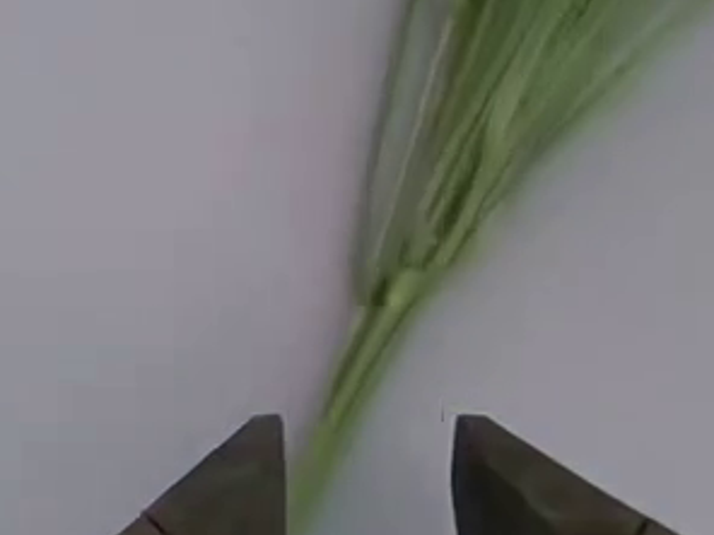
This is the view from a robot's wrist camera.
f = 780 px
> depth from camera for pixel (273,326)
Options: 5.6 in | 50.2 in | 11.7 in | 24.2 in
5.6 in
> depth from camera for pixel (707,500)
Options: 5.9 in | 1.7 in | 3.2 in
5.9 in
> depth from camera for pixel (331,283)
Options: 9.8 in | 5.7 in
5.7 in
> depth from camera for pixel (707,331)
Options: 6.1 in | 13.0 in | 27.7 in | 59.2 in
6.1 in
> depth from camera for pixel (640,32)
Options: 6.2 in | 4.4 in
6.2 in
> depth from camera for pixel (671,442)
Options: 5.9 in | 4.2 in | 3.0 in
5.9 in
